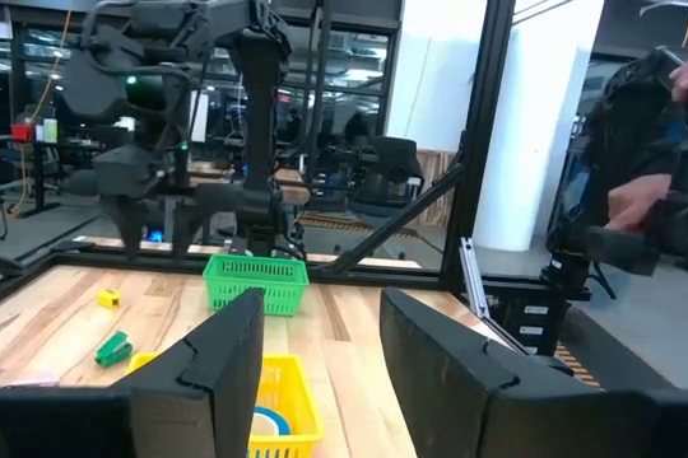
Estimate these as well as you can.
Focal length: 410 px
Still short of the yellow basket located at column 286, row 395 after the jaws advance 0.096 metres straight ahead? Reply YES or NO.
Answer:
YES.
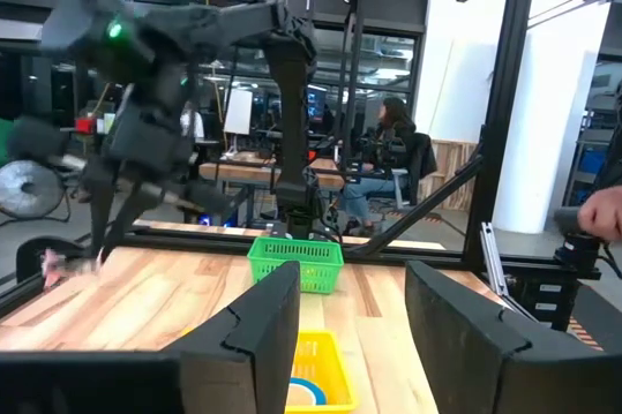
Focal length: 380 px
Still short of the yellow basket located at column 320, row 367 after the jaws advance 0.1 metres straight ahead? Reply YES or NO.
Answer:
YES.
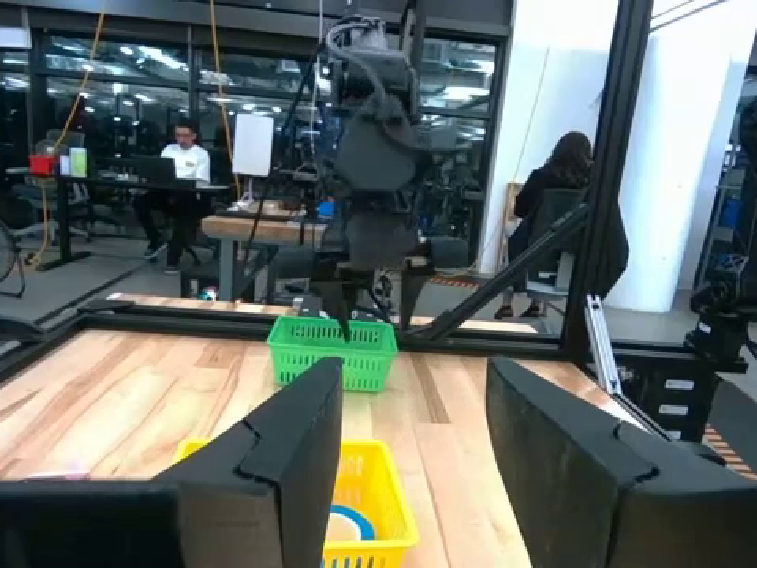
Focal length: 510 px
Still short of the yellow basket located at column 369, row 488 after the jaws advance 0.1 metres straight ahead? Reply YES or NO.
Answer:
YES.
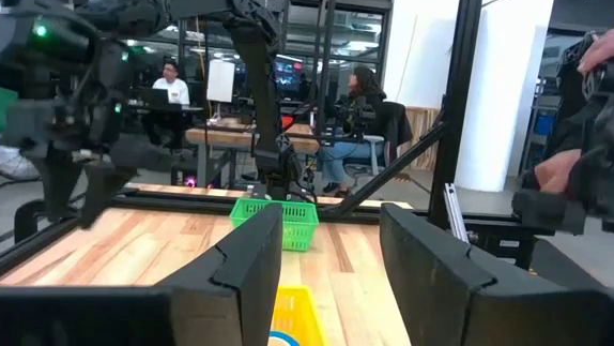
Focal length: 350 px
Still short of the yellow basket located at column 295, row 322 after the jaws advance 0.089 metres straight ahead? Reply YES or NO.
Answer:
YES.
